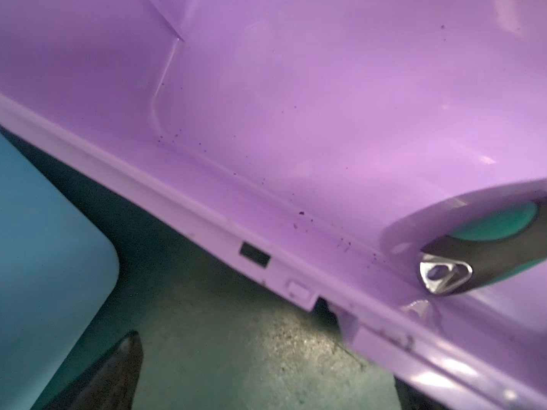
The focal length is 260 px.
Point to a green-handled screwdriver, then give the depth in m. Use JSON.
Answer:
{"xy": [498, 236], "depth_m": 0.099}

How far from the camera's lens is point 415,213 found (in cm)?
11.4

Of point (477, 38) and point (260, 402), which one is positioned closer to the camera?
point (477, 38)

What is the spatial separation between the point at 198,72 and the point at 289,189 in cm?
6.8

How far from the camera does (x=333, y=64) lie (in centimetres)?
11.4

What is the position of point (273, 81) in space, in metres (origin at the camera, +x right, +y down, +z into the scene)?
(0.000, -0.053, 0.118)

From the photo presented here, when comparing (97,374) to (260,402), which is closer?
(97,374)

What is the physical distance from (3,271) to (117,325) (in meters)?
0.07

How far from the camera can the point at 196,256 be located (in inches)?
5.22

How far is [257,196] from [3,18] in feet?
0.30

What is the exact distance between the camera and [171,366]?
13.8cm

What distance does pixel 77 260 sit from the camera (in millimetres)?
111

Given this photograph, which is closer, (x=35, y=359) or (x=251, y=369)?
(x=35, y=359)

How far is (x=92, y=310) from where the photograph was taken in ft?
0.41

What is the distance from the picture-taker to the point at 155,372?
140mm

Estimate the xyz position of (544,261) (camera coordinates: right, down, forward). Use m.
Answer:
(0.109, 0.021, 0.107)

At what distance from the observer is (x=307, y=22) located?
0.374 ft

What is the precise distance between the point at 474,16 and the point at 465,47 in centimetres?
1.1
